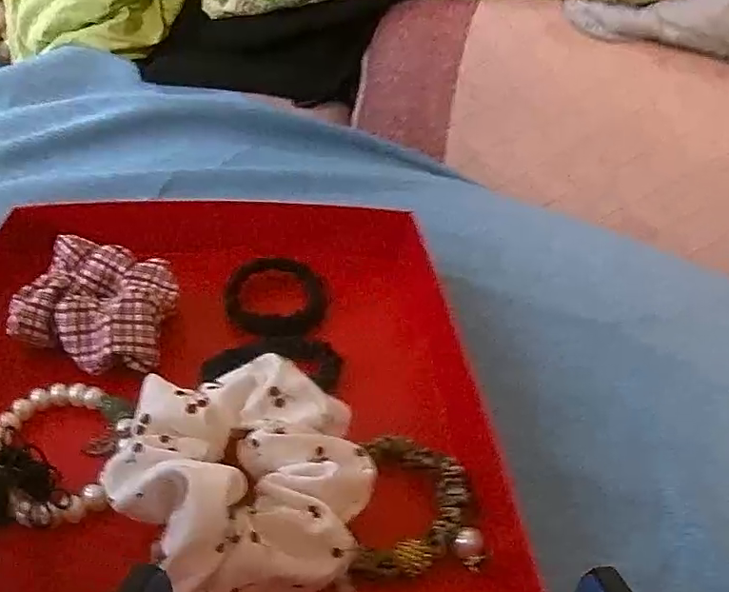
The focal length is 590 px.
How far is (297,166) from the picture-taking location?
0.46 meters

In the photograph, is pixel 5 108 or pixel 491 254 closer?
pixel 491 254

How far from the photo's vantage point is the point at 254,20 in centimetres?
56.2

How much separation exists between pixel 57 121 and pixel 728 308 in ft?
1.85

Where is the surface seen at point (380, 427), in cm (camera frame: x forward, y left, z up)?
(24.0, -0.7, -5.5)

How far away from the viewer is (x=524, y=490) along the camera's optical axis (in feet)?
0.73

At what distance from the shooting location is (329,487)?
0.17m

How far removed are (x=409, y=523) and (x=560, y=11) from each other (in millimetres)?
475

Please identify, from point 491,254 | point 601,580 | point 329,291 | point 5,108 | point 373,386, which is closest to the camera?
point 601,580

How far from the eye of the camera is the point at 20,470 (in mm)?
178

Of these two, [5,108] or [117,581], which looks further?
[5,108]

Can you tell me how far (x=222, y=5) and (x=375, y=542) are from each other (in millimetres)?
561

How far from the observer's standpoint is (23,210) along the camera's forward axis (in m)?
0.29

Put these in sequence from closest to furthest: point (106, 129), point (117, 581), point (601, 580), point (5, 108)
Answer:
point (601, 580), point (117, 581), point (106, 129), point (5, 108)

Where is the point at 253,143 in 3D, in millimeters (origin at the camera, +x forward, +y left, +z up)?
(486, 94, 133)

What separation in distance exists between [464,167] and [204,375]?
0.36 m

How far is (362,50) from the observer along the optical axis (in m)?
0.57

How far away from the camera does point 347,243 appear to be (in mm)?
339

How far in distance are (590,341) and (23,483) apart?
11.50 inches

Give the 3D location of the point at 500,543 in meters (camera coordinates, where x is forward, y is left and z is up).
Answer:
(0.178, -0.046, -0.081)

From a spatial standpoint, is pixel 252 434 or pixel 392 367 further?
pixel 392 367

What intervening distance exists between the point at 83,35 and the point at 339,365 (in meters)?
0.52

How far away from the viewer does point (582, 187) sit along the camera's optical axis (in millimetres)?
493
